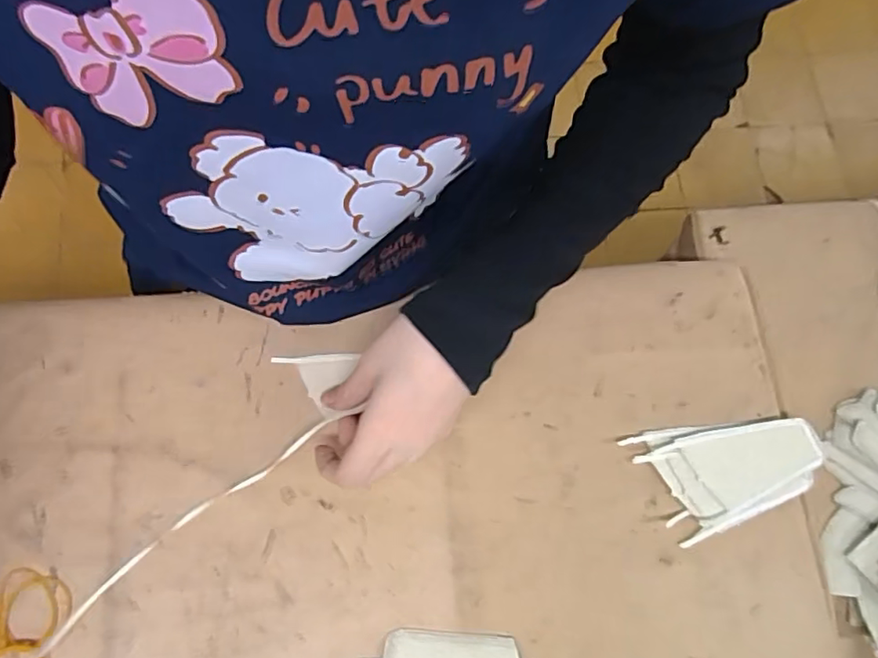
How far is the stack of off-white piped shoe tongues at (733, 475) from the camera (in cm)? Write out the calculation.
Opposite edges: (666, 524), (824, 454)
Real span ≈ 11.6 cm
Span in pixels = √((824 - 666)² + (524 - 454)²) = 173 px
Focal length ≈ 570 px
Distance from the camera = focal length · real span / span in pixels = 570 · 11.6 / 173 = 38.2 cm
